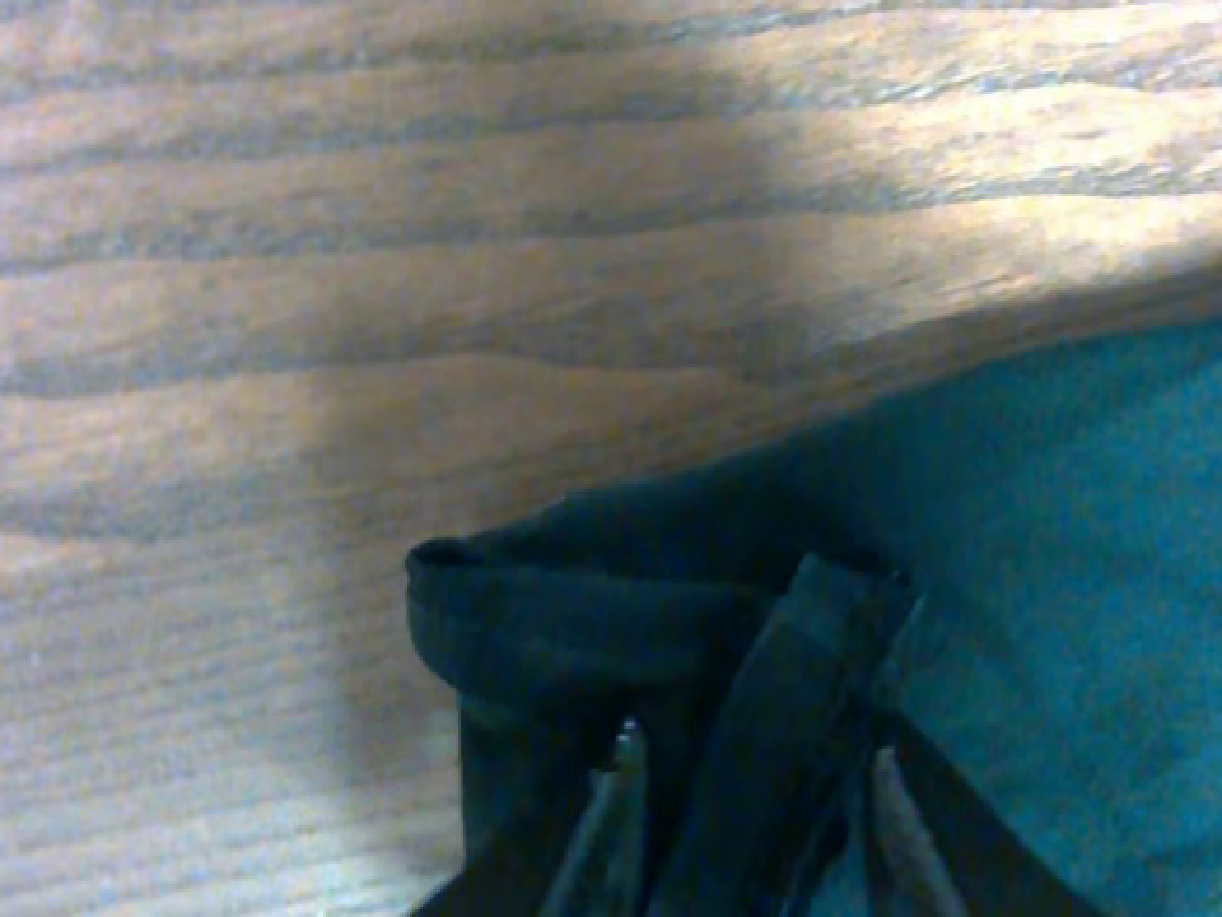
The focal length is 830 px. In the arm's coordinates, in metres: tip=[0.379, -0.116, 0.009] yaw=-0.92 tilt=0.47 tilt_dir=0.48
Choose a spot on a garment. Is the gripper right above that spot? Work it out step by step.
Garment: at (1185, 531)
Where the gripper would land: (724, 728)
Offset right in the picture ≈ 0.064 m
Offset up in the picture ≈ 0.024 m
Picture right, in the arm's axes = (cos(yaw), sin(yaw)) = (cos(-0.92), sin(-0.92)) = (0.606, -0.796)
Picture up, in the arm's axes = (-sin(yaw), cos(yaw)) = (0.796, 0.606)
Move = offset right * picture right + offset up * picture up = 0.064 * (0.606, -0.796) + 0.024 * (0.796, 0.606) = (0.058, -0.036) m
Target = tip + move = (0.379, -0.116) + (0.058, -0.036) = (0.437, -0.152) m
Distance to move = sqrt(0.058^2 + (-0.036)^2) = 0.068 m
Lined up (within 0.02 m)? 0.068 >= 0.02, so no
